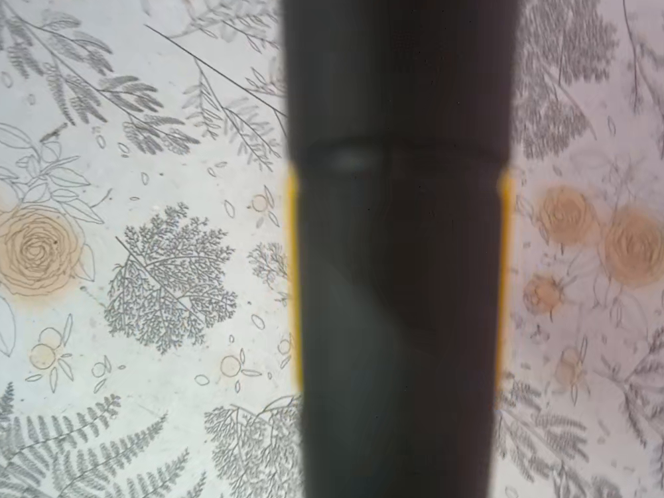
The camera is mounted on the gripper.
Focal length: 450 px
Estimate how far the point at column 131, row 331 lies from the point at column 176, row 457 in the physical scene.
0.059 m
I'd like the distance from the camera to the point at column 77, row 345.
0.218 m
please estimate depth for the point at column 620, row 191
0.224 m
